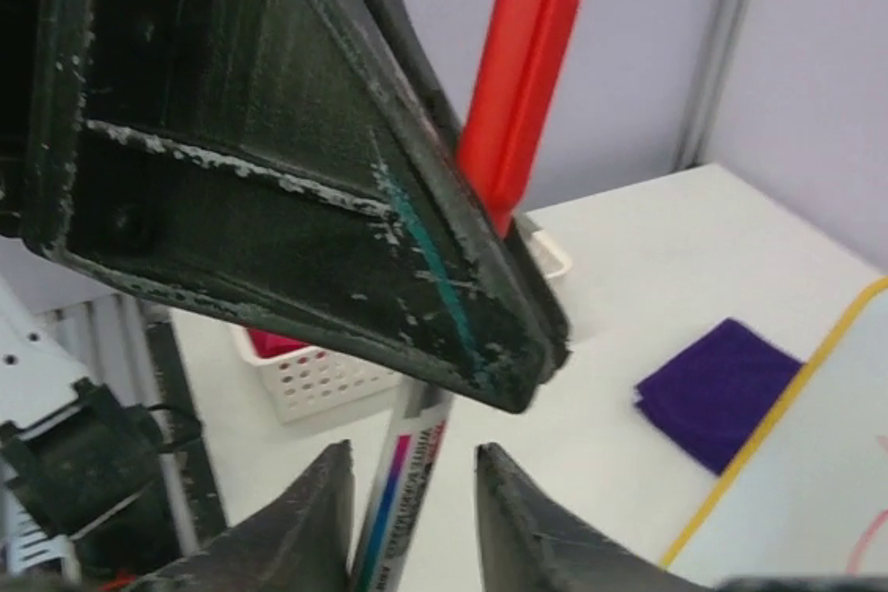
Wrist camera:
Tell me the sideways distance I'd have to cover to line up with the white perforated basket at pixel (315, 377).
8.6cm left to line up with the white perforated basket at pixel (315, 377).
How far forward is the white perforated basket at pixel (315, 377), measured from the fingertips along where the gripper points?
27.4cm in the pointing direction.
